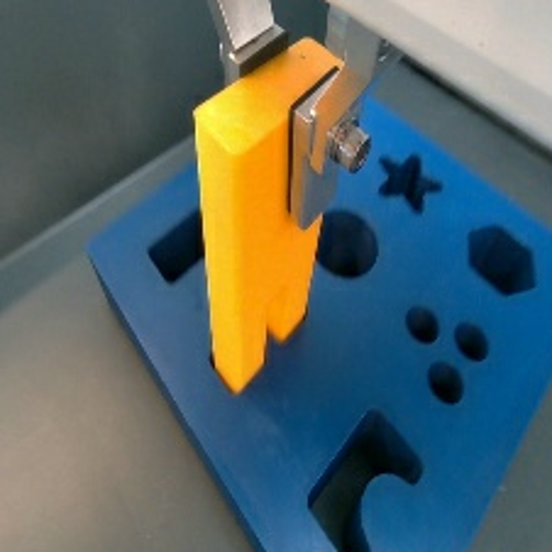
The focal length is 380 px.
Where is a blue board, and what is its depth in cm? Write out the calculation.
Position in the image: (440, 316)
Opposite edges: (196, 441), (548, 232)
Apparent size = √((548 − 196)² + (441 − 232)²) = 409 px
Physical size ≈ 23.9 cm
Depth = focal length × physical size ÷ apparent size = 380 × 23.9 ÷ 409 = 22.2 cm
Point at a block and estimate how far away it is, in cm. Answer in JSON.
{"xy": [260, 262], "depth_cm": 15.0}
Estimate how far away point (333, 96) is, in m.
0.109
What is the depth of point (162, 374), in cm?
19.9
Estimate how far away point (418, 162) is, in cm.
27.9
